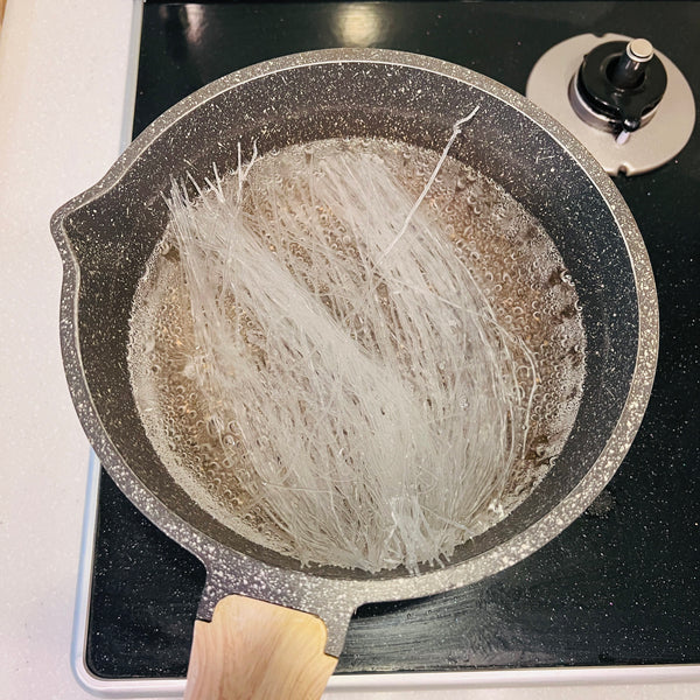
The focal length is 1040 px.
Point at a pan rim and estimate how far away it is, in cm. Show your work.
Location: (308, 581)
Endpoints: (154, 520), (616, 194)
Apparent size = √((616 − 154)² + (520 − 194)²) = 565 px
Real size ≈ 17.5 cm
Distance from the camera = focal length × real size ÷ apparent size = 1040 × 17.5 ÷ 565 = 32.2 cm
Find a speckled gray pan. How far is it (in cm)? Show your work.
Location: (397, 114)
Endpoints: (61, 301), (653, 292)
Apparent size = √((653 − 61)² + (301 − 292)²) = 592 px
Real size ≈ 20.6 cm
Distance from the camera = focal length × real size ÷ apparent size = 1040 × 20.6 ÷ 592 = 36.2 cm
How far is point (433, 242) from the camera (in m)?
0.387
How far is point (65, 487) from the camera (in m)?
0.376
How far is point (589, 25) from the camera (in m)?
0.440
